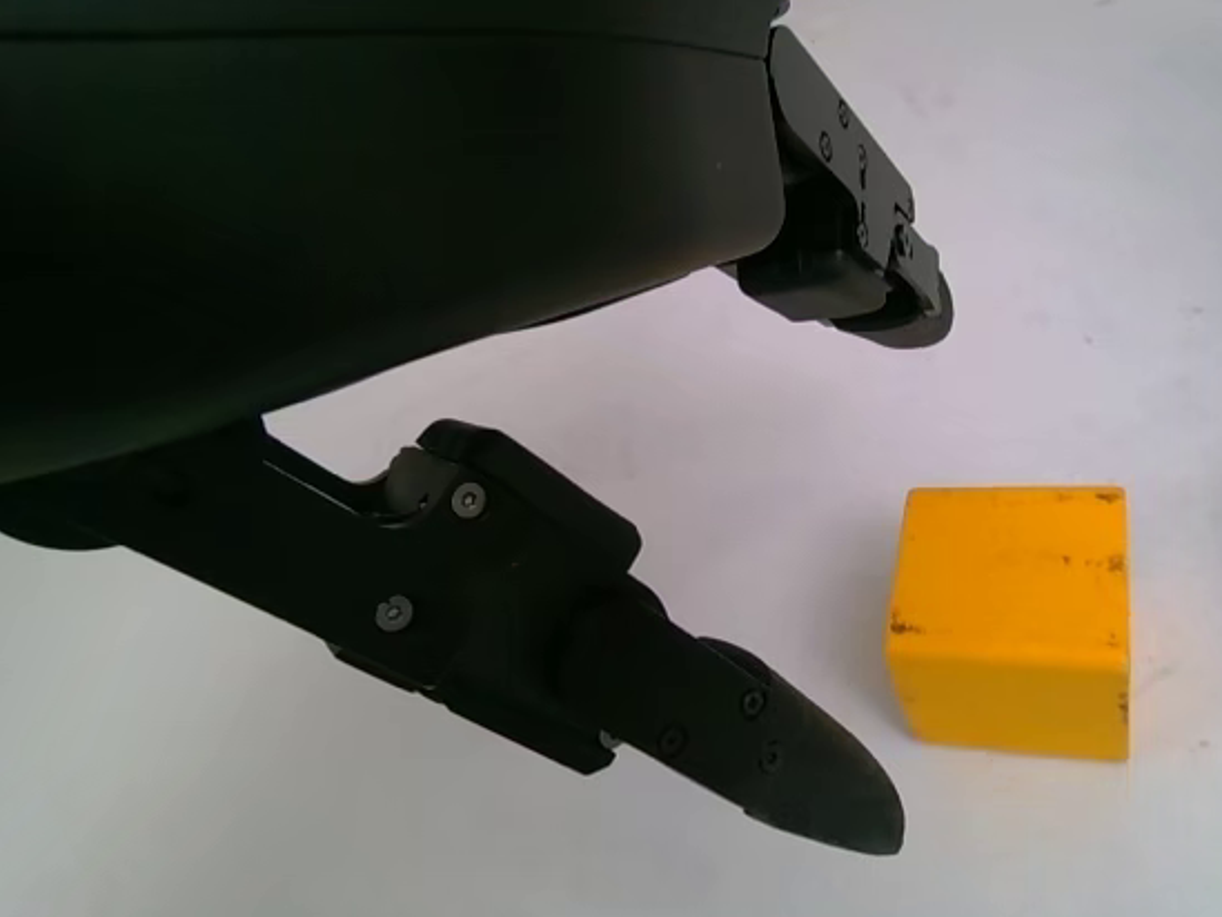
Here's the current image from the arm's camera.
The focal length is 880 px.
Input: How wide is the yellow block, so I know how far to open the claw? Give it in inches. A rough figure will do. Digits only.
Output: 2
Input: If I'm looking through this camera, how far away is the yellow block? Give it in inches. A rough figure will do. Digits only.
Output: 7
